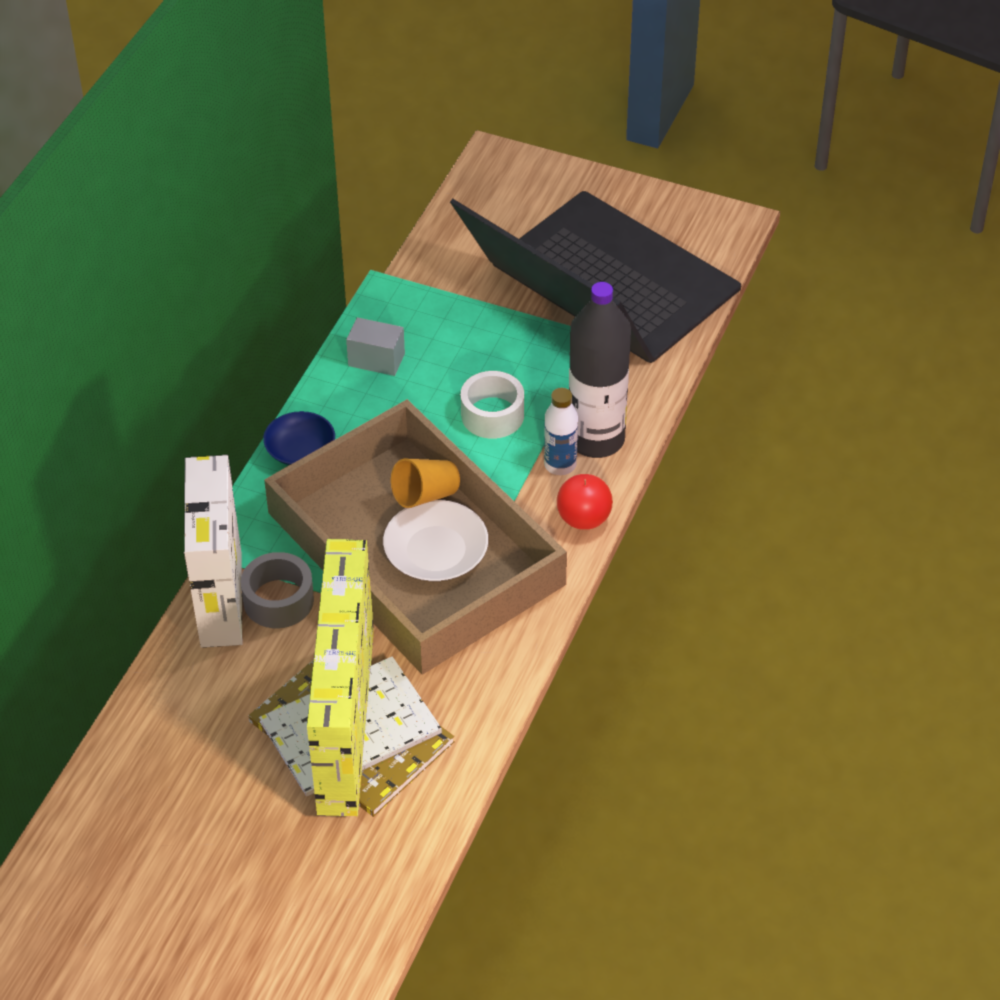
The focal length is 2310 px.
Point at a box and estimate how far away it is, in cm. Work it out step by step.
Pixel: (341, 678)
Endpoints: (328, 815), (352, 540)
Size in the image = √((352 − 328)² + (815 − 540)²) = 276 px
Physical size ≈ 36.5 cm
Depth = focal length × physical size ÷ size in the image = 2310 × 36.5 ÷ 276 = 305.5 cm
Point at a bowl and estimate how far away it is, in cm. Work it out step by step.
Pixel: (297, 436)
Endpoints: (267, 450), (325, 418)
Size in the image = √((325 − 267)² + (450 − 418)²) = 66 px
Physical size ≈ 10.3 cm
Depth = focal length × physical size ÷ size in the image = 2310 × 10.3 ÷ 66 = 360.5 cm
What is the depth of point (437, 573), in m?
3.337
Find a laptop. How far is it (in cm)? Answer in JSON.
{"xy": [613, 256], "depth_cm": 377.3}
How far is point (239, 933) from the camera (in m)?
2.967
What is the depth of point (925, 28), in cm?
473.2
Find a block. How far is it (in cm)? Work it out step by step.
Pixel: (375, 346)
Endpoints: (346, 340), (404, 352)
Size in the image = √((404 − 346)² + (352 − 340)²) = 59 px
Physical size ≈ 9.2 cm
Depth = focal length × physical size ÷ size in the image = 2310 × 9.2 ÷ 59 = 360.2 cm
